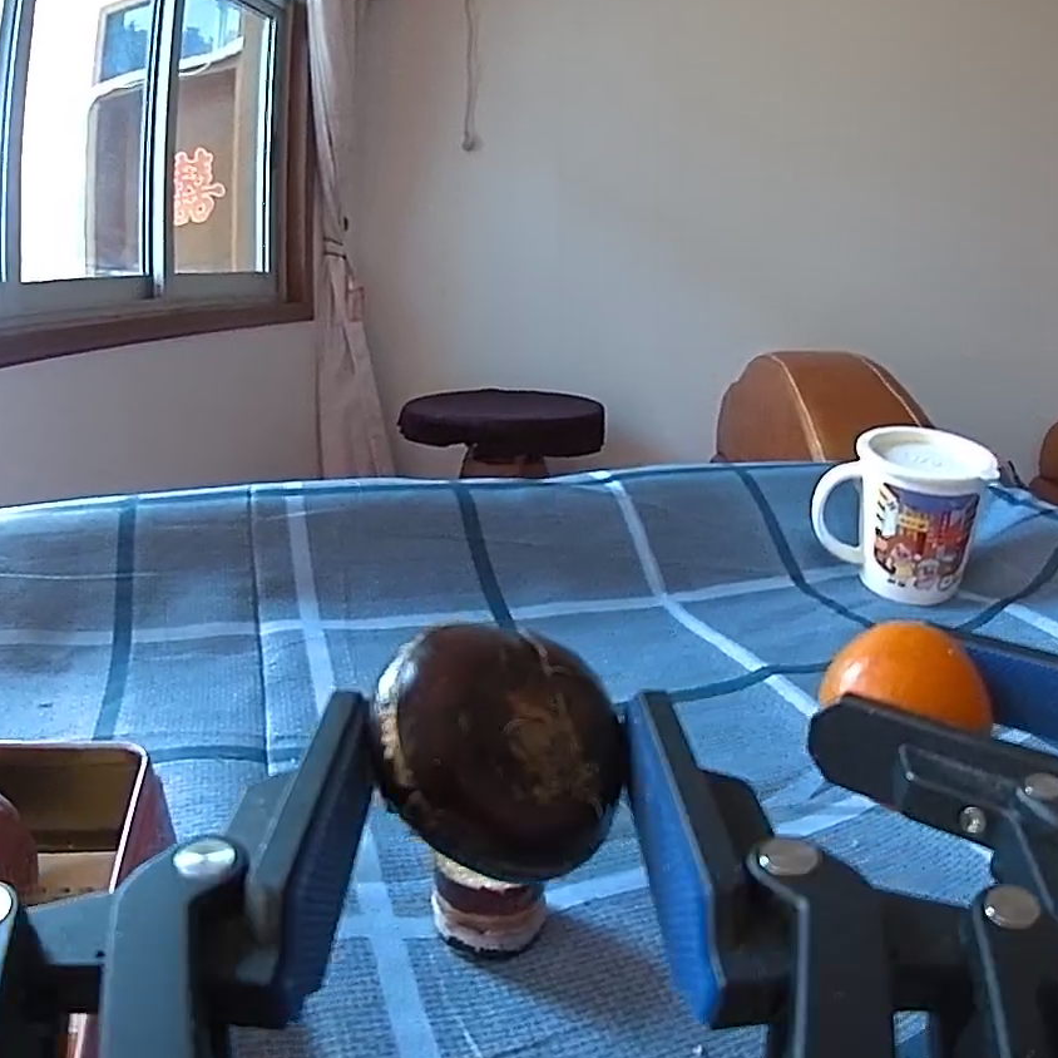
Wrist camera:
For a viewer looking at a mirror reflection of this photo, which item sits on the left-hand side, the dark brown oval fruit seen at (502,737) or the cartoon mug seen at (919,478)? Return JSON.
=> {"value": "the cartoon mug"}
Which half of a mirrored copy of this photo contains the cartoon mug seen at (919,478), right or left? Return JSON.
=> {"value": "left"}
